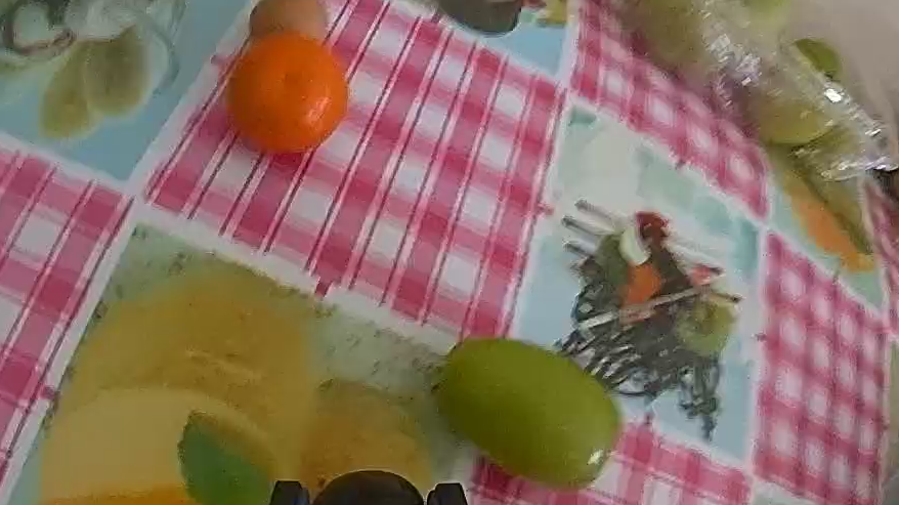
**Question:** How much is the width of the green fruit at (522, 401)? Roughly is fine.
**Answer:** 3 centimetres.

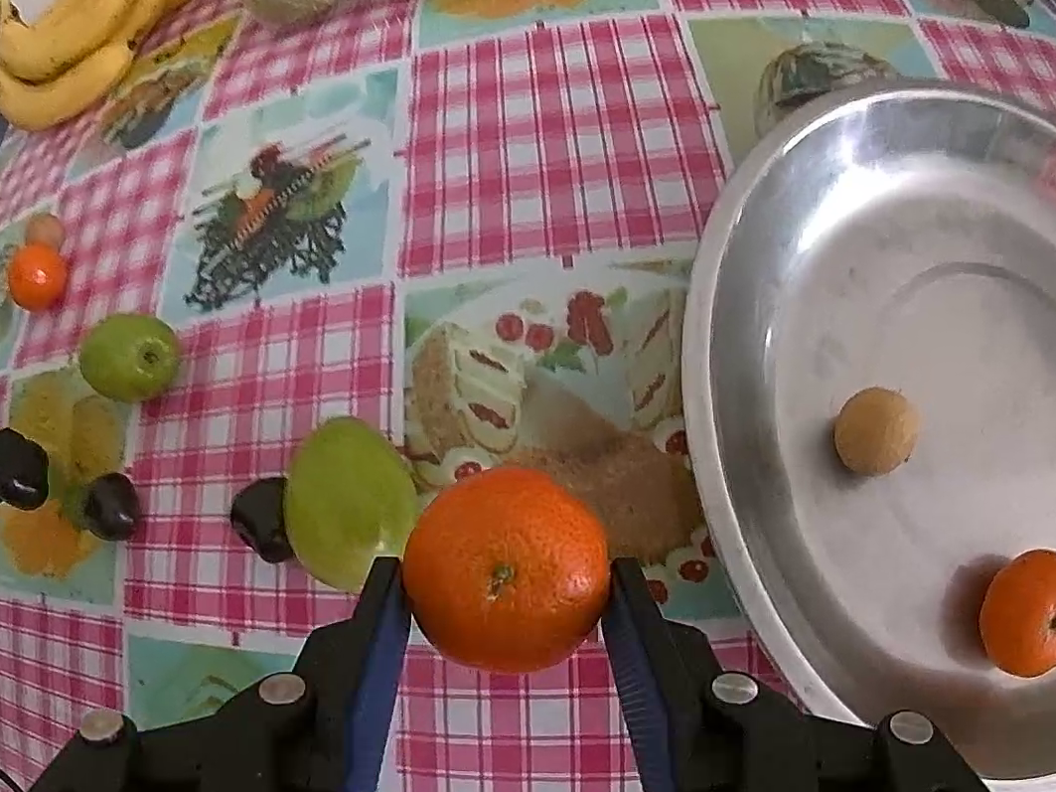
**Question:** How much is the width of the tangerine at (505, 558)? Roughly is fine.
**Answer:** 4 centimetres.

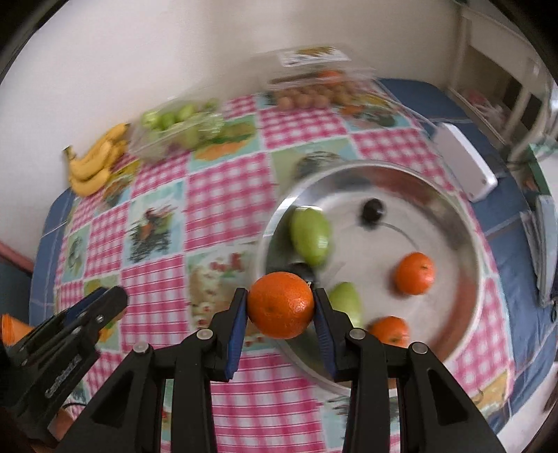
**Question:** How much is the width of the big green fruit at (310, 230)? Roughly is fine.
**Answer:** 4 centimetres.

